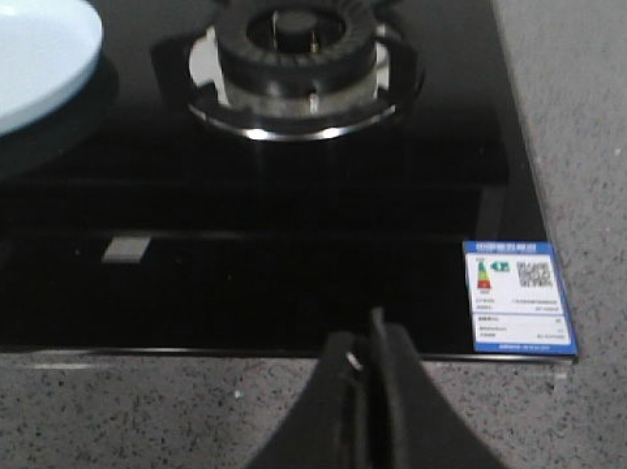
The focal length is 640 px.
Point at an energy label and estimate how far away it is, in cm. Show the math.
Location: (518, 297)
Endpoints: (469, 304), (565, 295)
Apparent size = √((565 − 469)² + (304 − 295)²) = 96 px
Physical size ≈ 4.7 cm
Depth = focal length × physical size / apparent size = 640 × 4.7 / 96 = 31.3 cm
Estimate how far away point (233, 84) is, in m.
0.423
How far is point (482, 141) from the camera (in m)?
0.396
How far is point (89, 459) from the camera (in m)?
0.267
